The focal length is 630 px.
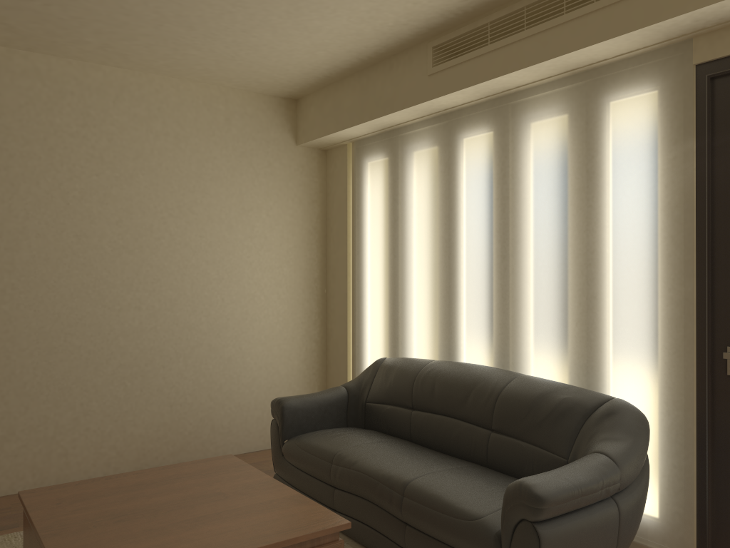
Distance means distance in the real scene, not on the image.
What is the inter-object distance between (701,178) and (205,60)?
10.8ft

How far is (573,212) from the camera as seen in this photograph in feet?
11.6

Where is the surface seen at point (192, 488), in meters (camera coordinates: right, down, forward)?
(-0.80, 1.00, 2.94)

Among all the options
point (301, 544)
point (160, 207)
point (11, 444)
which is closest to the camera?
point (301, 544)

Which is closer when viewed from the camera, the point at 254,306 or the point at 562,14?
the point at 562,14

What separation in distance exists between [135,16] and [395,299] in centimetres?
258

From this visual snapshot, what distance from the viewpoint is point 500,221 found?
397 cm

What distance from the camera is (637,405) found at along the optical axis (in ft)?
10.5

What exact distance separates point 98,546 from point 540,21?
3.19 m

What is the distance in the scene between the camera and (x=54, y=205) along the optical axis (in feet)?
14.5

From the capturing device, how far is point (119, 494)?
9.38 feet

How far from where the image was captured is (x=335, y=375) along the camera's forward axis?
18.3ft

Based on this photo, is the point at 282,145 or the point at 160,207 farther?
the point at 282,145

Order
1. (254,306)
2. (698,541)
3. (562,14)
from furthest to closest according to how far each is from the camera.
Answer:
1. (254,306)
2. (562,14)
3. (698,541)

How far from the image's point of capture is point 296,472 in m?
4.01

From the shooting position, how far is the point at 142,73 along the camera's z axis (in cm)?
476

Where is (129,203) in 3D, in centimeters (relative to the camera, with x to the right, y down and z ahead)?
(-175, -52, 470)

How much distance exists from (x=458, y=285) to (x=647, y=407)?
148 centimetres

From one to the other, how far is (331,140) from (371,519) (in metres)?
3.12

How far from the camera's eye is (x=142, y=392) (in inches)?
187

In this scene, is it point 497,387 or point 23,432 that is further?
point 23,432

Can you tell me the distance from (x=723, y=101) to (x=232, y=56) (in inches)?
121

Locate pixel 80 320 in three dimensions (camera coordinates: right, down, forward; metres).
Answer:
(-2.03, 0.33, 4.51)
